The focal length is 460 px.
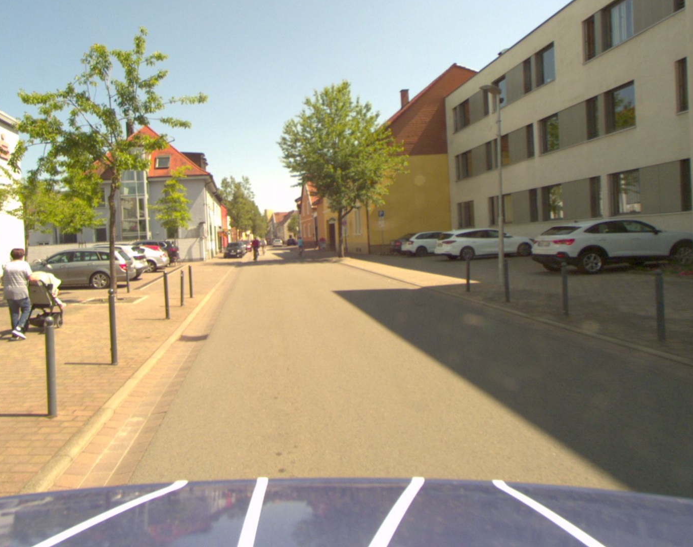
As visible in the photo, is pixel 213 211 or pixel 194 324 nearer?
pixel 194 324

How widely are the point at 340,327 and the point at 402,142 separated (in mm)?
27460

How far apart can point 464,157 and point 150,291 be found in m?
24.0

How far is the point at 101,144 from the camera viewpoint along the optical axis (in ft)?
35.0

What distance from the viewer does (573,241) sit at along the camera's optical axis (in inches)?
571

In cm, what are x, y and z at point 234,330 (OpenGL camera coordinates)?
(-223, -109, -869)

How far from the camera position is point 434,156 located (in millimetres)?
34156

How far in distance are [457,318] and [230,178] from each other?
120ft

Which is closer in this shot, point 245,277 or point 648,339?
point 648,339

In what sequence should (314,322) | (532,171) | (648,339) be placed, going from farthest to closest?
(532,171) > (314,322) > (648,339)

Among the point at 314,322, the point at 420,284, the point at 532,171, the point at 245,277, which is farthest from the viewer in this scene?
the point at 532,171

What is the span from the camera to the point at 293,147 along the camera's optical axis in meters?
30.5

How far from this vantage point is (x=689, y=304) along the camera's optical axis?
32.8 feet

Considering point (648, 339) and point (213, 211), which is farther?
point (213, 211)

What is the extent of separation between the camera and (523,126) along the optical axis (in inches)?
1003

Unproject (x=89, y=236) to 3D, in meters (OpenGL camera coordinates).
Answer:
(-22.06, 3.10, -35.77)

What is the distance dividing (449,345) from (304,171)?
24.0m

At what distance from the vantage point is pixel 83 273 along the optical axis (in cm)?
1455

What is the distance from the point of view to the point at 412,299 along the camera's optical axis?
12.2 metres

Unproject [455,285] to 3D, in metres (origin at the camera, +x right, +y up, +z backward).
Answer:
(3.00, -0.32, -14.42)

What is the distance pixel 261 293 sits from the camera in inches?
552

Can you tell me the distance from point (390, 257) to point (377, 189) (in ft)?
14.4

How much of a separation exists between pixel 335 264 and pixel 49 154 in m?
17.3
